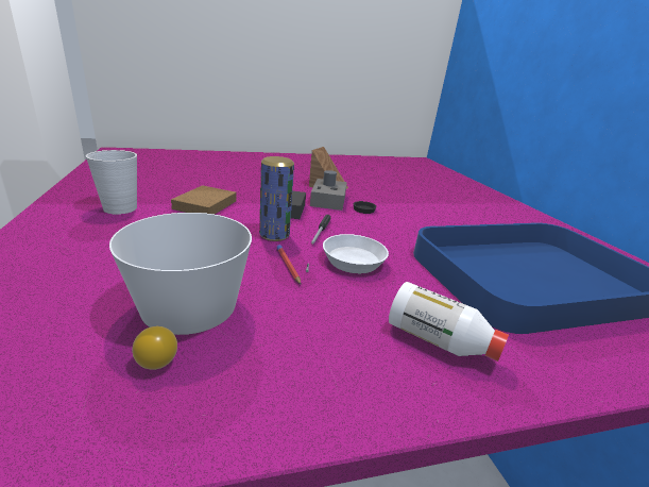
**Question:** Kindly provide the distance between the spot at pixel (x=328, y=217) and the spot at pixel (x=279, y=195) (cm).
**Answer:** About 15.3 cm.

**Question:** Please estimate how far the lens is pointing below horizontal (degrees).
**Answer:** About 26°.

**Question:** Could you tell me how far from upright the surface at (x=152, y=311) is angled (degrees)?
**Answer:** About 12°.

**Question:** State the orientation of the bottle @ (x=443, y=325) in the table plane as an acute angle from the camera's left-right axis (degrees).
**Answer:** About 34°.

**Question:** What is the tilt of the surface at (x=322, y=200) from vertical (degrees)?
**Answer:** About 0°.

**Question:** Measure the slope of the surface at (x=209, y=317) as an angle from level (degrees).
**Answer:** About 78°.

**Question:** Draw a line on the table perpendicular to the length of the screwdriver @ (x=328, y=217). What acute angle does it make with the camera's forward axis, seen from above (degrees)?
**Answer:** About 78°.

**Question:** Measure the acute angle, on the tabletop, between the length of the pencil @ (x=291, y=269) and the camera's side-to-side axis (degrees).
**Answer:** About 69°.

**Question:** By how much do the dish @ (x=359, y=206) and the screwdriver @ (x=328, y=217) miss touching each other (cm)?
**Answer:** About 8.4 cm.

